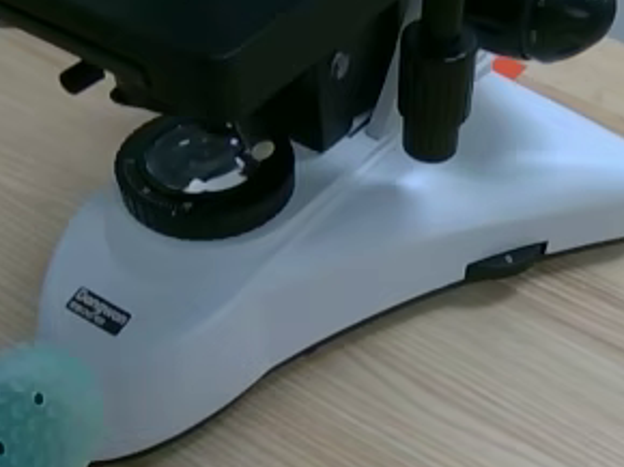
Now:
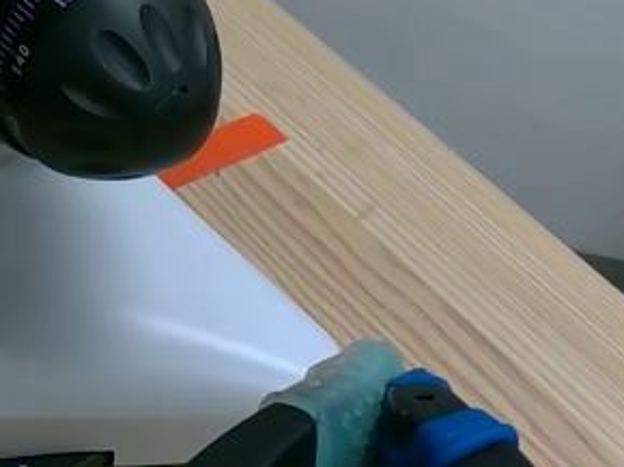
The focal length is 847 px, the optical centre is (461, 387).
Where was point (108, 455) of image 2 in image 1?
[543, 245]
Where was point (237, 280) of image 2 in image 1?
[586, 129]
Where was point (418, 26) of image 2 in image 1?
out of view
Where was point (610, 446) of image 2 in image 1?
out of view
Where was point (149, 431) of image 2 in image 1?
[567, 224]
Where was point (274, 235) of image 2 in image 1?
hidden
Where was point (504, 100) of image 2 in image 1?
hidden
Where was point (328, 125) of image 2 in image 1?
hidden
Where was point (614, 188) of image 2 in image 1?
out of view
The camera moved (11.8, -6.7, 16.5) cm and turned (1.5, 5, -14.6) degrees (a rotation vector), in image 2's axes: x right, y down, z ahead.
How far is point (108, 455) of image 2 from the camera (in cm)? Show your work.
In image 1: (543, 245)
Lens distortion: small
Without the rotation = (543, 245) rotated by (-1.5, -5, 14.6) degrees = (499, 284)
Parallax in x = 499 - 108 = 391 px
Pixels from centre = 499 - 461 = 38 px
Depth = (focal length · move right - pixels from centre · move ahead) / parallax = (847 · 11.8 - 38 · 16.5) / 391 = (9994.6 - 627) / 391 = 9367.6 / 391 = 24.0 cm
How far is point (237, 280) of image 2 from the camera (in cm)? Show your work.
In image 1: (586, 129)
Lens distortion: small
Without the rotation = (586, 129) rotated by (-1.5, -5, 14.6) degrees = (568, 185)
Parallax in x = 568 - 237 = 331 px
Pixels from centre = 568 - 461 = 107 px
Depth = (focal length · move right - pixels from centre · move ahead) / parallax = (847 · 11.8 - 107 · 16.5) / 331 = (9994.6 - 1765.5) / 331 = 8229.1 / 331 = 24.9 cm
